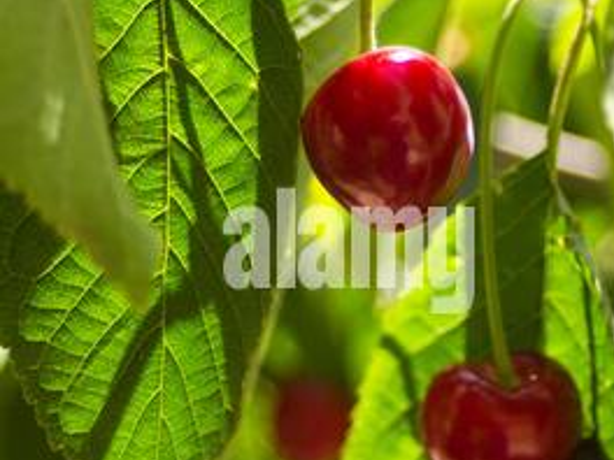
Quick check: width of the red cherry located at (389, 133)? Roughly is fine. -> about 20 millimeters
